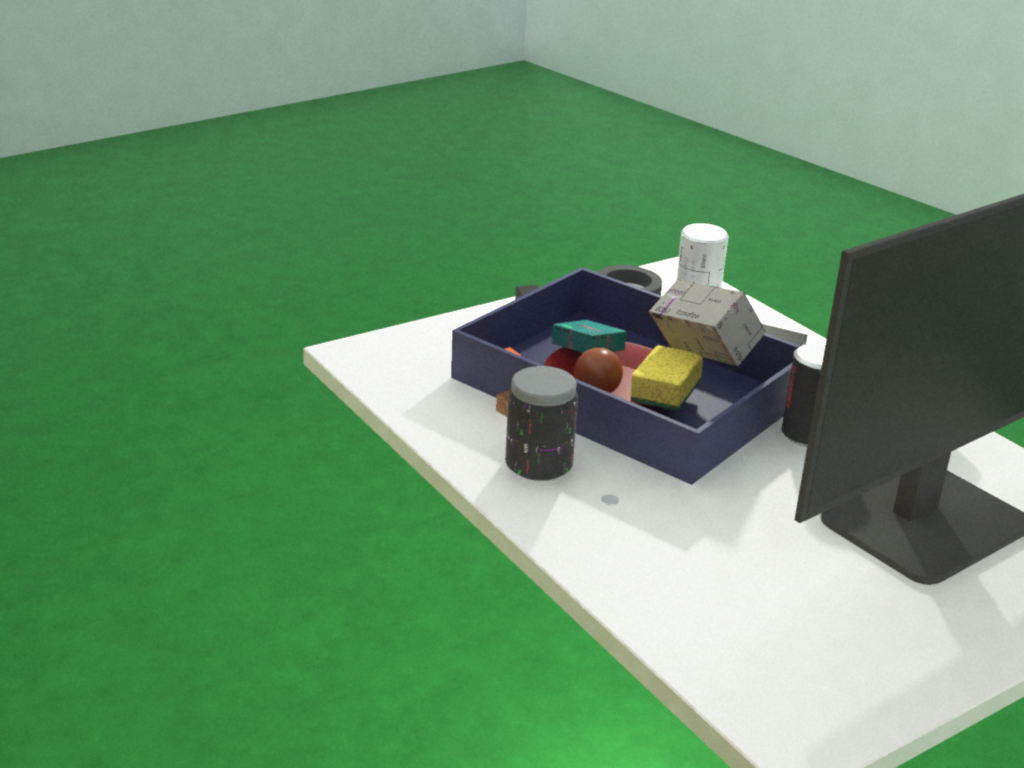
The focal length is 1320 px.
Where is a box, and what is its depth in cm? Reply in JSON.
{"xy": [708, 321], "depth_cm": 172.7}
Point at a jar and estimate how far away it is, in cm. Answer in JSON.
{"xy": [541, 423], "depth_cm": 159.0}
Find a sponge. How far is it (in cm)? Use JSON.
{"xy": [666, 378], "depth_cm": 174.2}
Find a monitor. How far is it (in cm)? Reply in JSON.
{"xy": [920, 392], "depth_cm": 144.4}
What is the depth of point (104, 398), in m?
3.355
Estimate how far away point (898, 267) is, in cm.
131.4
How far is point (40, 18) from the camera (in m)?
4.739
